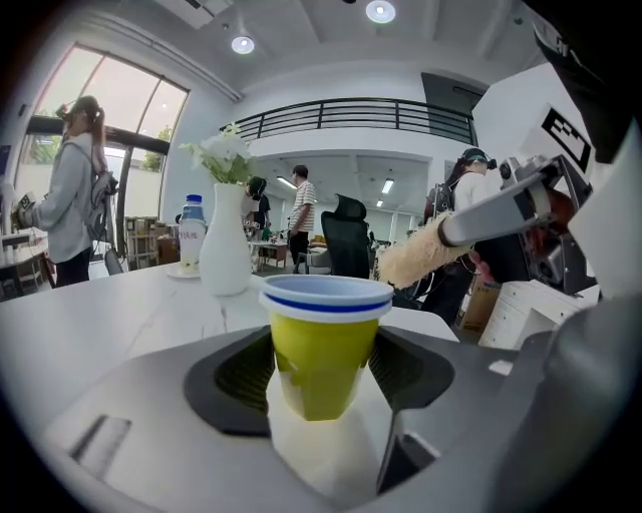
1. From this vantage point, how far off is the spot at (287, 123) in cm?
280 centimeters
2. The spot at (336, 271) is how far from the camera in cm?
91 centimeters
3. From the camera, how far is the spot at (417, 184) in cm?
357 centimeters
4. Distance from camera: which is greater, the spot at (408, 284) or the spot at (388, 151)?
the spot at (388, 151)
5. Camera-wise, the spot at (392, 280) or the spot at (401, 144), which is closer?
the spot at (392, 280)
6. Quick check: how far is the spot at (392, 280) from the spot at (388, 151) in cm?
296 centimeters
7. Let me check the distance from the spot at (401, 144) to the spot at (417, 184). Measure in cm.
202 centimeters
